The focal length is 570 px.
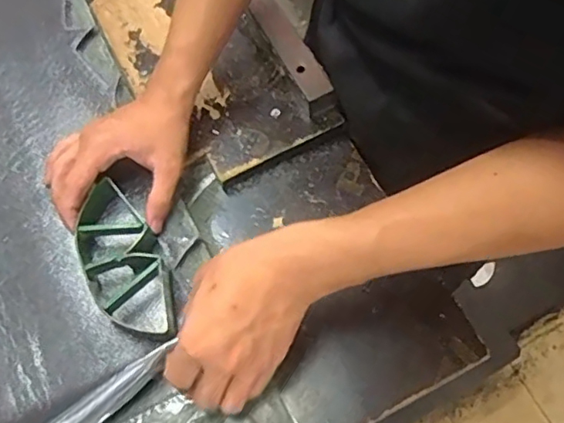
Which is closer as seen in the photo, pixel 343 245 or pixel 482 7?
pixel 482 7

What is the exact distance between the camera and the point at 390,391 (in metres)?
0.48

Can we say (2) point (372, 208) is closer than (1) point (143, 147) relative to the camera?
Yes

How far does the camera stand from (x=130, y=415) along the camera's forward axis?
45.4cm

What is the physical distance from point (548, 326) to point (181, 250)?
1279mm

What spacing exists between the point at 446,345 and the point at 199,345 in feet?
0.72

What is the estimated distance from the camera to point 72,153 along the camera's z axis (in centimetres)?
51.6

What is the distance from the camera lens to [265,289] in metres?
0.39

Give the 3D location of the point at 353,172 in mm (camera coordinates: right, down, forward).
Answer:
(70, -38, 559)

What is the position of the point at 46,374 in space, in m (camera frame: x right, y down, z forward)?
(-0.190, 0.132, 0.469)

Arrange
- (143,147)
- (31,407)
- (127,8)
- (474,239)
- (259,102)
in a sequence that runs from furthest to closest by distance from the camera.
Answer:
(127,8)
(259,102)
(143,147)
(31,407)
(474,239)

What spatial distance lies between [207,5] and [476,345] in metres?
0.37

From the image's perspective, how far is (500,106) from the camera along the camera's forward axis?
392 millimetres

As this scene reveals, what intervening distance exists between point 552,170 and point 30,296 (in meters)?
0.42

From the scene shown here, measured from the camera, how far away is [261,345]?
40.0cm

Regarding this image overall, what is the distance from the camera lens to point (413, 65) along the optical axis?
0.40 metres

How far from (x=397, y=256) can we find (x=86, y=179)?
0.27m

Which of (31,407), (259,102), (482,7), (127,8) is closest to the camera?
(482,7)

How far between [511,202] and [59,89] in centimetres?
44.8

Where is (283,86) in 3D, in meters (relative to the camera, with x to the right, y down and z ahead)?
(0.002, -0.125, 0.576)

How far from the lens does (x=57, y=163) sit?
52.4cm

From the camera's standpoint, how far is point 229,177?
1.794 feet

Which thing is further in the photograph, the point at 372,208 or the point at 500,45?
the point at 372,208
